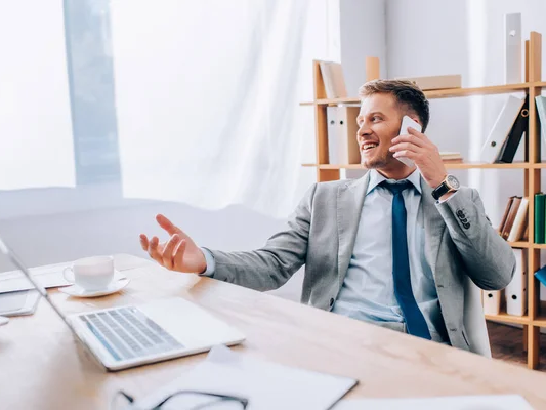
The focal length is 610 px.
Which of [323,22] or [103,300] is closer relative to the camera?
[103,300]

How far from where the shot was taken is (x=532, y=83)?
255cm

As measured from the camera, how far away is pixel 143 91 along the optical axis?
9.02ft

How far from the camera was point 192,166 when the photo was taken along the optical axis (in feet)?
9.63

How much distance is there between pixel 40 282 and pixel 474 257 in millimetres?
1079

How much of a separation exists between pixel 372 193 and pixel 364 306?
35cm

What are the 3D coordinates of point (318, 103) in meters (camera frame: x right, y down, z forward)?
(0.23, -0.52, 3.09)

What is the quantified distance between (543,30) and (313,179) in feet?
4.58

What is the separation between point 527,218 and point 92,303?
2.08 meters

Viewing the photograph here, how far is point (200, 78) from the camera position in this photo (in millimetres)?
2924

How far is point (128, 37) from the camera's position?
268 centimetres

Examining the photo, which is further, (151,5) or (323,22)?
(323,22)

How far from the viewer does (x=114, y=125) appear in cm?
268

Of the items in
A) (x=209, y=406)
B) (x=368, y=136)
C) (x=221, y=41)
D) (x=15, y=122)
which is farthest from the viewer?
(x=221, y=41)

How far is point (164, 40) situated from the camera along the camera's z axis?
2.78 m

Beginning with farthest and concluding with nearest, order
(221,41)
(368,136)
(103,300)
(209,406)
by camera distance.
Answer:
(221,41), (368,136), (103,300), (209,406)

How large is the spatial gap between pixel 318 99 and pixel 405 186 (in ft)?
4.83

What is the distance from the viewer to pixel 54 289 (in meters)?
1.45

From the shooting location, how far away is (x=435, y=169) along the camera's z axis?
60.1 inches

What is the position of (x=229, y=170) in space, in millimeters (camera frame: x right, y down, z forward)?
(-218, -174, 3087)

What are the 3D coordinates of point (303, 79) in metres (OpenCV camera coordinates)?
(0.17, -0.70, 3.37)

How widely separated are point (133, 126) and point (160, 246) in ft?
4.74

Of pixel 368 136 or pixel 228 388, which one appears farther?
pixel 368 136
